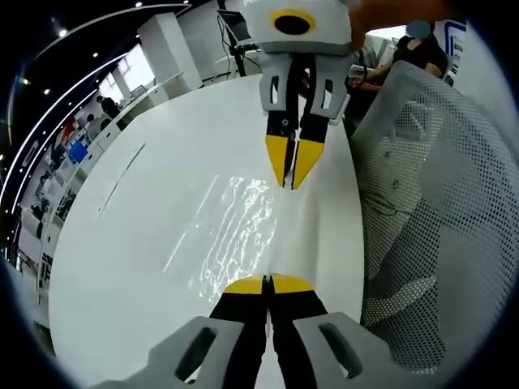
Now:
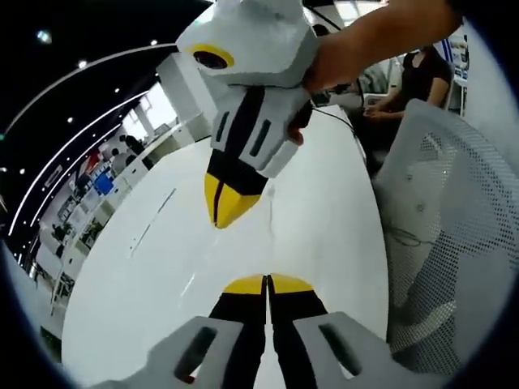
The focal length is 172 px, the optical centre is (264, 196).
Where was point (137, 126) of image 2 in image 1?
[113, 89]
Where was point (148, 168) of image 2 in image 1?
[122, 128]
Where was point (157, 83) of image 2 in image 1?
[137, 45]
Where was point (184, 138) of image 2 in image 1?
[159, 98]
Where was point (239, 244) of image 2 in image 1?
[202, 193]
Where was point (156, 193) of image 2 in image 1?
[126, 151]
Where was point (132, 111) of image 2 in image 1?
[110, 75]
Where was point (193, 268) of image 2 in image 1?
[155, 222]
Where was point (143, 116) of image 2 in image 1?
[120, 79]
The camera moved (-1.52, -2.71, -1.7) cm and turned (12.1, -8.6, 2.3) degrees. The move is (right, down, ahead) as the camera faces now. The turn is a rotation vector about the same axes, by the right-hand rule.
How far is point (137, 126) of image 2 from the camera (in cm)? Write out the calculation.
In image 1: (113, 89)
Lens distortion: too large to triangulate
Depth by eye ≈ 436.7 cm
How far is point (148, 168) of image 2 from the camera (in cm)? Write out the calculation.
In image 1: (122, 128)
Lens distortion: too large to triangulate
Depth by eye ≈ 241.6 cm
